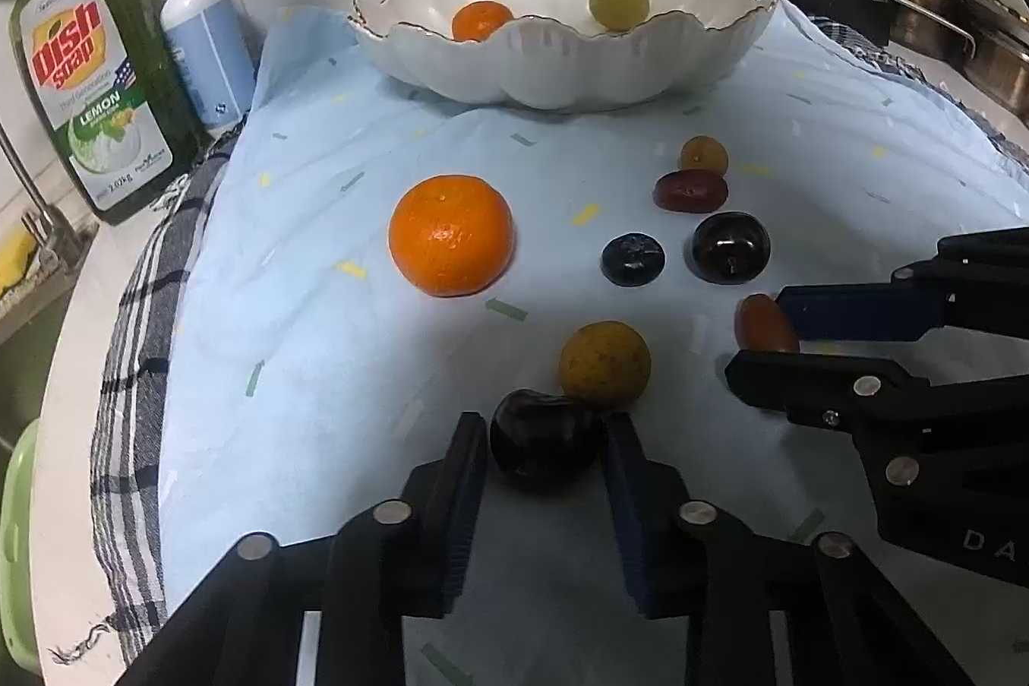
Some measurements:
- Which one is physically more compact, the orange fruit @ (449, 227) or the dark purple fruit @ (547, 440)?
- the dark purple fruit
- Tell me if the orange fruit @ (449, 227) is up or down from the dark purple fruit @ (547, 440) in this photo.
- up
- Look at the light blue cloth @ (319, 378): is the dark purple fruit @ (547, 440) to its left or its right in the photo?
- right
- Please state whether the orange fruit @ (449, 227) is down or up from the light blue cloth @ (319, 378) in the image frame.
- up
